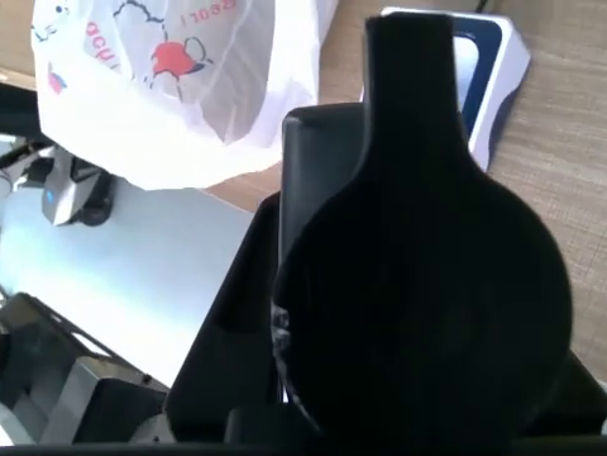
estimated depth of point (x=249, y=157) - 36.7 cm
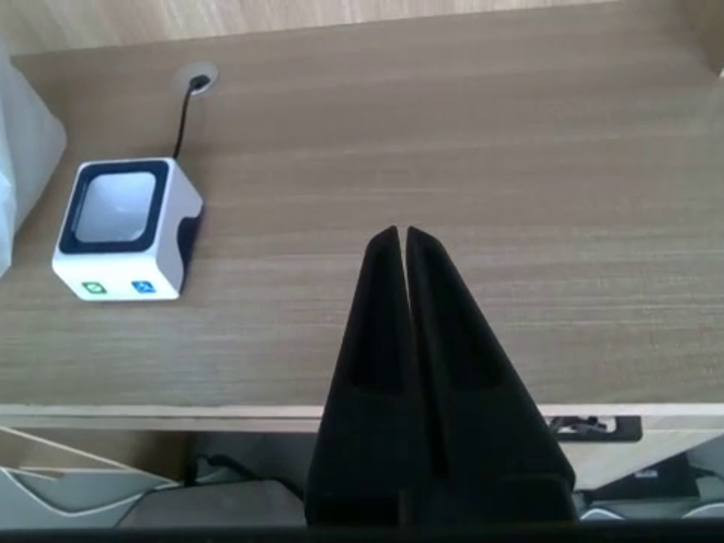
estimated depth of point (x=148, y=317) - 43.3 cm
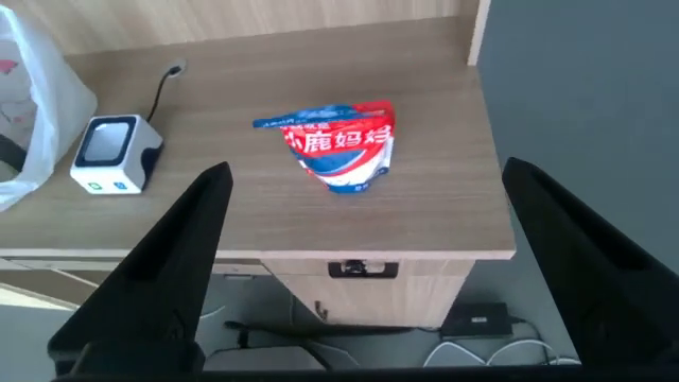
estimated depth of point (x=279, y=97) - 62.8 cm
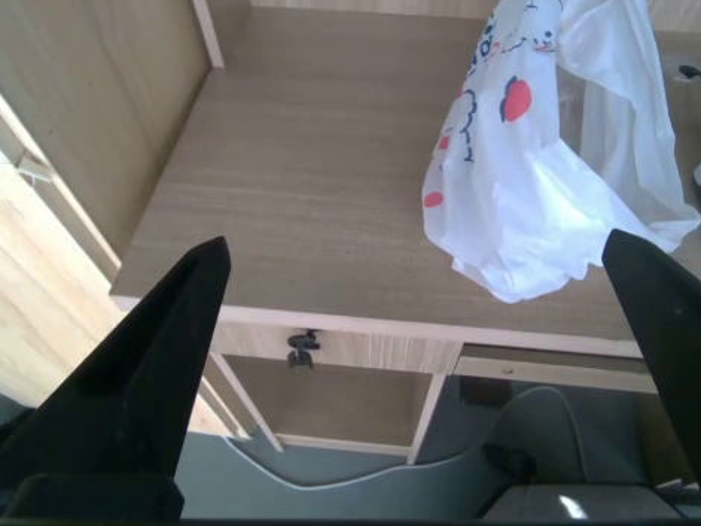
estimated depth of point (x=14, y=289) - 56.1 cm
